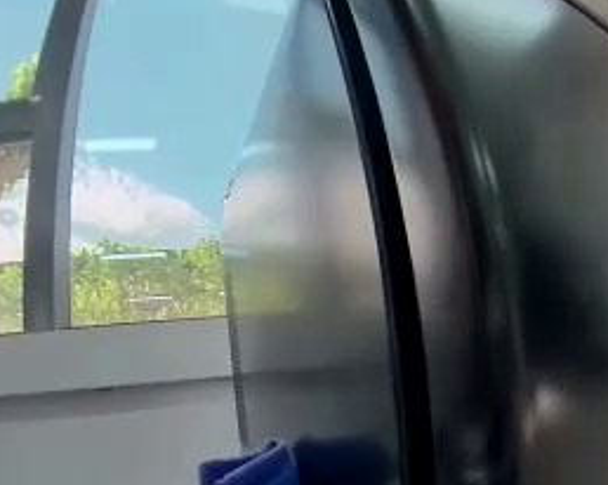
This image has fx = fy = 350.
Query: Find the depth of the point at (x=71, y=446). Answer in a sentence.
Result: Looking through the camera, the point at (x=71, y=446) is about 40.6 cm away.
Query: The point at (x=182, y=389) — depth? Answer in a sentence.
Result: The point at (x=182, y=389) sits 49.6 cm from the camera.
Query: I'd like to know the distance between the point at (x=182, y=389) and the point at (x=60, y=206). Answer in a sentence.
Result: The segment joining the point at (x=182, y=389) and the point at (x=60, y=206) has a length of 61.5 cm.
Query: Range to the point at (x=93, y=269)? Answer in a sentence.
Result: The distance between the lens and the point at (x=93, y=269) is 82.3 cm.
Query: Is the point at (x=232, y=76) nearer to the point the photo was taken from than the point at (x=161, y=187)? (yes/no)
Result: no
Query: The point at (x=203, y=342) — depth? Answer in a sentence.
Result: The depth of the point at (x=203, y=342) is 51.5 cm.
